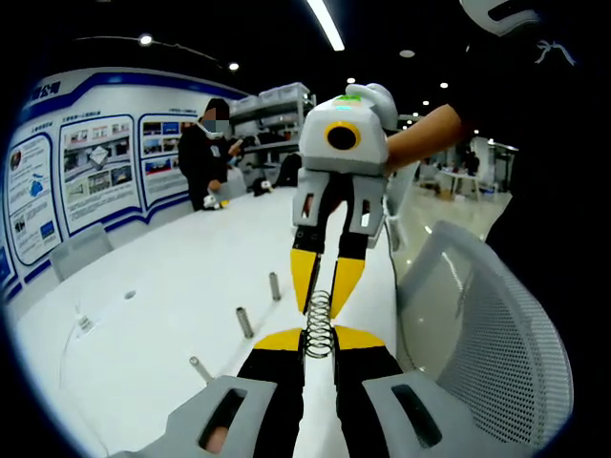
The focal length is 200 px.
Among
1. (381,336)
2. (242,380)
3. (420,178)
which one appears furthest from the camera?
(420,178)

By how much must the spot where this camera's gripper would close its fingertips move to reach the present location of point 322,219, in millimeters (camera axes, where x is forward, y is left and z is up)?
(56, -6, 70)

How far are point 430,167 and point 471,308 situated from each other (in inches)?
231.61

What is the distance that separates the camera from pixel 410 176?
3.428ft

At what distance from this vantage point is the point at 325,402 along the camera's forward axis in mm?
177

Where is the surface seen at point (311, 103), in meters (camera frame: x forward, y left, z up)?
(2.371, -0.004, 1.792)

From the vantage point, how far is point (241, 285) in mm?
419

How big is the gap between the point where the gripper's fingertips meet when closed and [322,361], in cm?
16.9

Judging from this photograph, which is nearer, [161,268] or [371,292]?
[371,292]

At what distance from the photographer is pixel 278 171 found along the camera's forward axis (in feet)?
8.65

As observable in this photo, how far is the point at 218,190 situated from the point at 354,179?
5.117 feet

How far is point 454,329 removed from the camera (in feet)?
0.64

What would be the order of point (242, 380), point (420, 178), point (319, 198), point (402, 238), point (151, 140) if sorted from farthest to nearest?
point (420, 178), point (151, 140), point (402, 238), point (319, 198), point (242, 380)

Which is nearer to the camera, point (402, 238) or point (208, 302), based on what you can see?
point (208, 302)

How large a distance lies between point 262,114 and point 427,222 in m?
2.94

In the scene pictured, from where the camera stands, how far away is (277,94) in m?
2.11

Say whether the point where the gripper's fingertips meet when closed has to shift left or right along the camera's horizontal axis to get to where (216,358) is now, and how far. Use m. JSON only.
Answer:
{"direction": "left", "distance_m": 0.145}

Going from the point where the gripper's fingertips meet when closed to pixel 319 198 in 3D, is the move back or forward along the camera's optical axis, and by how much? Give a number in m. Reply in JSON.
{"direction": "forward", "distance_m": 0.059}

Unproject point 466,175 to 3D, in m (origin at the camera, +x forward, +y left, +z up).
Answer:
(3.580, -3.638, 1.379)

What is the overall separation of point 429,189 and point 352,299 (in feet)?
18.01

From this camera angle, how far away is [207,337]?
0.27 metres

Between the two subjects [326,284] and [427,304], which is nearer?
[427,304]

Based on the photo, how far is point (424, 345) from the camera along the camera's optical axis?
0.23 metres

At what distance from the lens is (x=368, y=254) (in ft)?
1.73

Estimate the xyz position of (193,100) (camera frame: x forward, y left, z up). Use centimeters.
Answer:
(201.4, 165.2, 186.3)

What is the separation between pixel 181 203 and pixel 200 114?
4.361ft

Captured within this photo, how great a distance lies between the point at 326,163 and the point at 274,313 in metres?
0.27
